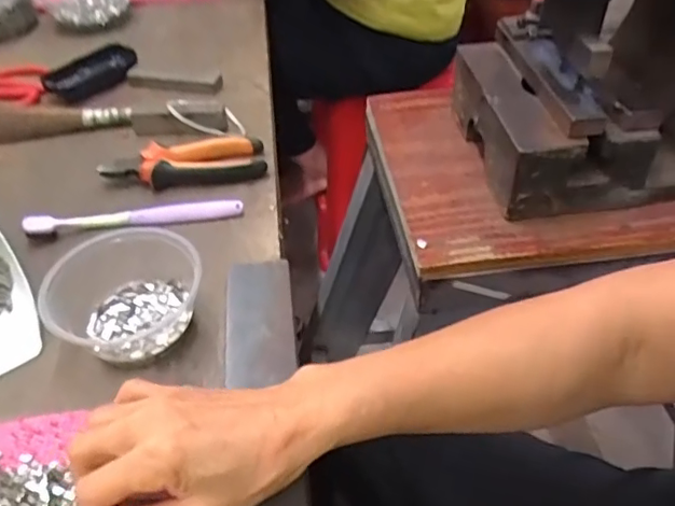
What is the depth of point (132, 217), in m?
0.52
